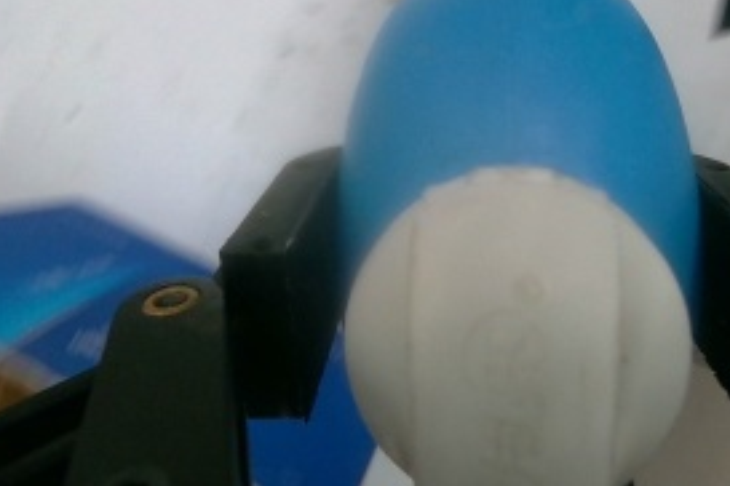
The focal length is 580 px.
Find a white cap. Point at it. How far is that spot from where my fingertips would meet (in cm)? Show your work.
Where the fingertips would meet: pixel (496, 209), depth ≈ 11.4 cm
White cap: pixel (520, 329), depth ≈ 5.9 cm
Forward = object depth - fingertip depth = 5.9 - 11.4 = -5.5 cm
Right of the fingertips ≈ -0.2 cm
Down from the fingertips ≈ 0.9 cm
Straight-line distance = √(forward² + right² + down²) = √((-5.5)² + (-0.2)² + 0.9²) = 5.6 cm
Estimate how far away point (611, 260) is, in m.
0.06
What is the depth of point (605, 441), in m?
0.06
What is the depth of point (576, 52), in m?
0.08
